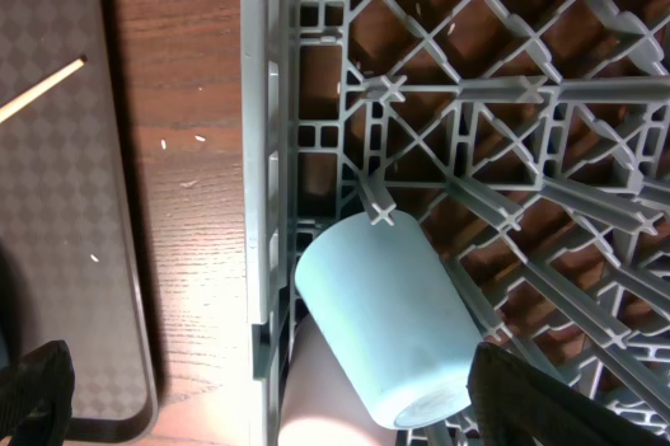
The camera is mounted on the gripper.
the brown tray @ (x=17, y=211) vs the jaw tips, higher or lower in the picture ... higher
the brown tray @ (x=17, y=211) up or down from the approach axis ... down
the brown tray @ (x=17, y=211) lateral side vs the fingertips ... left
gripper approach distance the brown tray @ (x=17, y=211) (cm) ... 20.6
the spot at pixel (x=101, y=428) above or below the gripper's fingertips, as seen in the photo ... below
